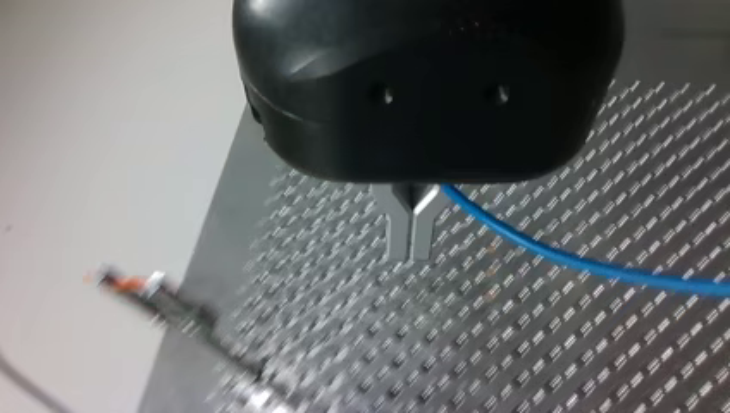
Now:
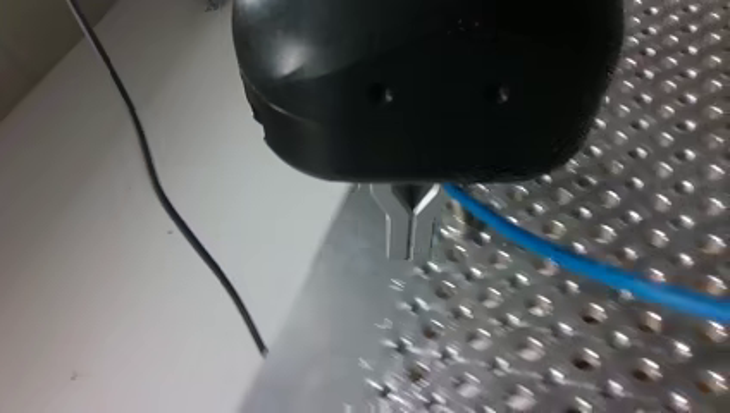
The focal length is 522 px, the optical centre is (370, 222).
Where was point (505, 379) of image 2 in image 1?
out of view
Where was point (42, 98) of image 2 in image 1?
out of view
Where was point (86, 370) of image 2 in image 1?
out of view
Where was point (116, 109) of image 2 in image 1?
out of view
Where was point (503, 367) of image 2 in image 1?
out of view
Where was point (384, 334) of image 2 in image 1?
out of view
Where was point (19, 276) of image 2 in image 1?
out of view
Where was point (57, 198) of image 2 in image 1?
out of view
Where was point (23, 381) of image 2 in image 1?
out of view
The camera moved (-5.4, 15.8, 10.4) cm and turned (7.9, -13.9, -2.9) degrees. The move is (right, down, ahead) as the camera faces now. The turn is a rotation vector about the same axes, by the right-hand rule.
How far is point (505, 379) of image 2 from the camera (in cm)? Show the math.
In image 1: out of view, so can't triangulate
Estimated depth: about 20.1 cm
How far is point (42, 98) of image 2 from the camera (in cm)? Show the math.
In image 1: out of view, so can't triangulate
Estimated depth: about 198.5 cm
